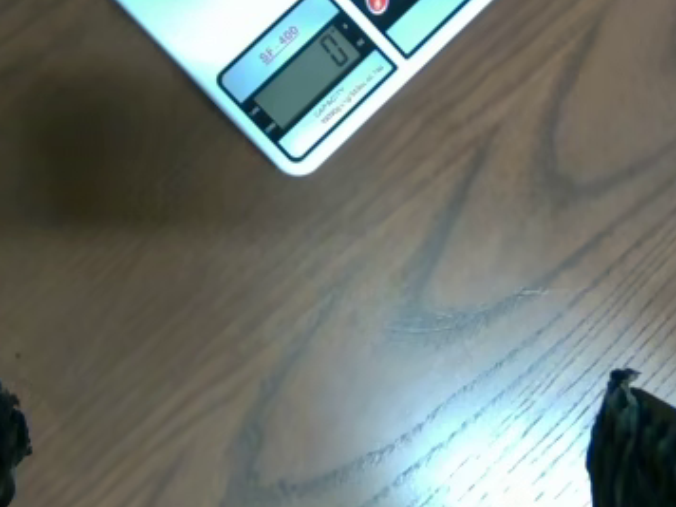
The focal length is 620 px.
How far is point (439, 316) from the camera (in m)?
0.294
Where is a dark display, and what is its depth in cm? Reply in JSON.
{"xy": [329, 57], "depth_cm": 28.9}
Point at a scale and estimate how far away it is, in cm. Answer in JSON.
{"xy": [302, 0], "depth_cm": 28.8}
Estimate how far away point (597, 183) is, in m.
0.301
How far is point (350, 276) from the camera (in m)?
0.296
